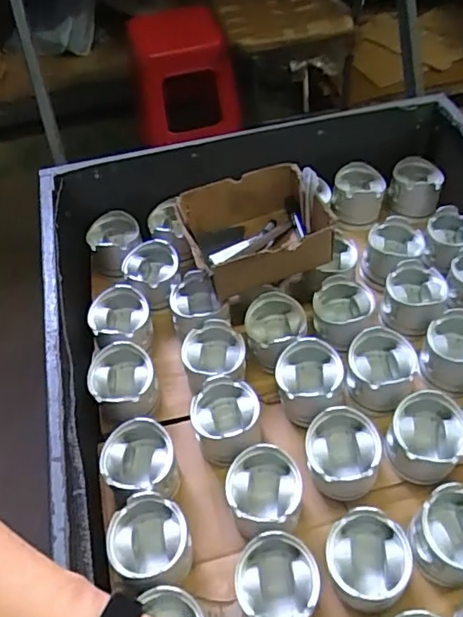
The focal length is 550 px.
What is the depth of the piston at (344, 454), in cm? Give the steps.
Edge pixels: (343, 405), (344, 502)
Actual size ≈ 12.6 cm
Size in pixels = √((344 - 343)² + (502 - 405)²) = 97 px
Depth = focal length · actual size / size in pixels = 550 · 12.6 / 97 = 71.4 cm
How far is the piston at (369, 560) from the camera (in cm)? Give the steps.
Edge pixels: (369, 506), (369, 613)
Actual size ≈ 12.5 cm
Size in pixels = 613 - 506 = 107 px
Depth = focal length · actual size / size in pixels = 550 · 12.5 / 107 = 64.3 cm
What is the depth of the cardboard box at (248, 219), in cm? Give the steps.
Edge pixels: (193, 256), (331, 209)
Actual size ≈ 22.9 cm
Size in pixels = √((331 - 193)² + (256 - 209)²) = 146 px
Depth = focal length · actual size / size in pixels = 550 · 22.9 / 146 = 86.3 cm
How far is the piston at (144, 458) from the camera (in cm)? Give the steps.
Edge pixels: (139, 417), (139, 492)
Actual size ≈ 9.8 cm
Size in pixels = 492 - 417 = 75 px
Depth = focal length · actual size / size in pixels = 550 · 9.8 / 75 = 71.9 cm
